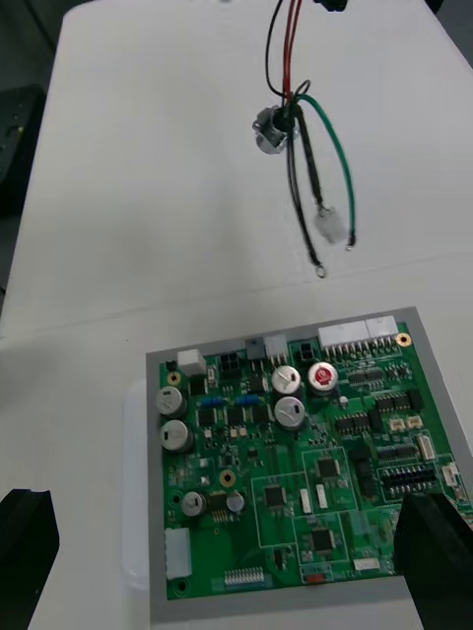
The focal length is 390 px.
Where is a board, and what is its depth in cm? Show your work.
Position in the image: (238, 495)
Edge pixels: (163, 472), (447, 439)
Apparent size = √((447 - 163)² + (472 - 439)²) = 286 px
Real size ≈ 17.2 cm
Depth = focal length · real size / apparent size = 390 · 17.2 / 286 = 23.5 cm
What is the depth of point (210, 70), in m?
0.70
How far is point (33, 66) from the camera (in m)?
2.31
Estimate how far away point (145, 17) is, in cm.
84.6
